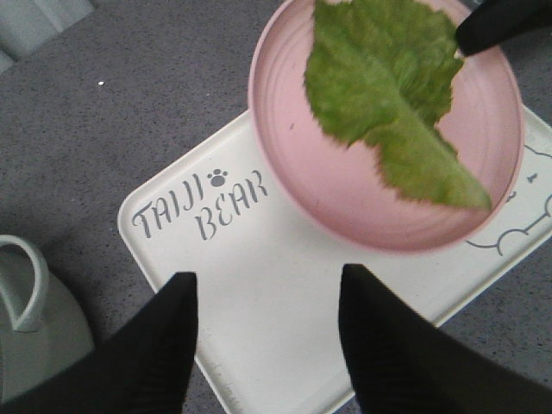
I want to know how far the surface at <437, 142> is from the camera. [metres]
0.288 m
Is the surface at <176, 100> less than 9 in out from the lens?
No
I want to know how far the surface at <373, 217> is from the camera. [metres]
0.290 m
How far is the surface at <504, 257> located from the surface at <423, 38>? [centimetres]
20.0 cm
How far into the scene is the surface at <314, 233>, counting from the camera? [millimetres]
398 mm
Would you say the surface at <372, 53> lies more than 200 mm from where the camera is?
Yes
